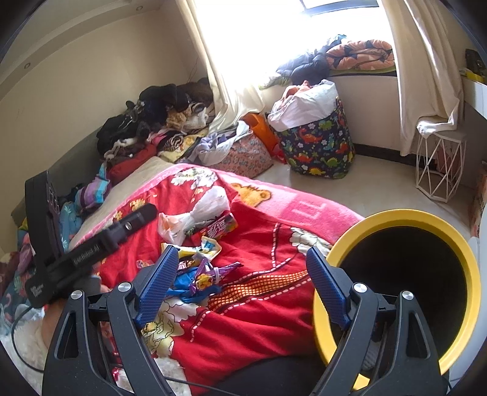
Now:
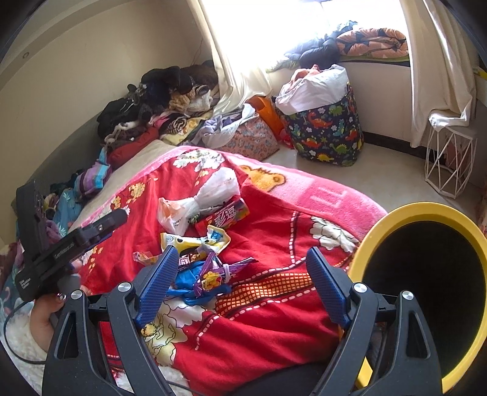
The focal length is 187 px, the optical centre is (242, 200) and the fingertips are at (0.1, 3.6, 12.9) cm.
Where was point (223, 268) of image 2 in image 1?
[214, 270]
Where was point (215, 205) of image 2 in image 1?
[208, 219]
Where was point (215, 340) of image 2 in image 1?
[208, 332]
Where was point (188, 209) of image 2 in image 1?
[185, 223]
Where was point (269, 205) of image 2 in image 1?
[255, 219]
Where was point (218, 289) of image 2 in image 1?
[210, 289]
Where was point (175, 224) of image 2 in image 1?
[174, 236]
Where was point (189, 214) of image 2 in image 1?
[185, 227]
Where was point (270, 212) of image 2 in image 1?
[256, 225]
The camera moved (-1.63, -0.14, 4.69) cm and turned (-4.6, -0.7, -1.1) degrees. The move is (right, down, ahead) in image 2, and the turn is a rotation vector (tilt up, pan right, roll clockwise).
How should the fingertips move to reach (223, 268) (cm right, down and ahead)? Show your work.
Same point in image 1: (214, 270)
Lens distortion: too large to triangulate
Depth ≈ 20.9 cm
Right of the camera ≈ -2.2 cm
Down from the camera ≈ 8.0 cm
Offset = (right, down, depth) − fingertips = (-2.2, 8.0, 20.9) − (0.1, 3.6, 12.9) = (-2.3, 4.4, 8.0) cm
Would closing now pinch that exact spot? no
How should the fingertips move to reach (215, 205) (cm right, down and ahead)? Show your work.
Same point in image 1: (208, 219)
Lens distortion: small
With the camera's turn undone = (208, 219) rotated by (4.6, 0.7, 1.1) degrees = (210, 203)
Disparity in x = 210 − 215 = -5 px, too small to triangulate
Depth ≈ 31.5 cm
Right of the camera ≈ -4.6 cm
Down from the camera ≈ 1.0 cm
Offset = (right, down, depth) − fingertips = (-4.6, 1.0, 31.5) − (0.1, 3.6, 12.9) = (-4.7, -2.6, 18.6) cm
Would closing now pinch that exact spot? no
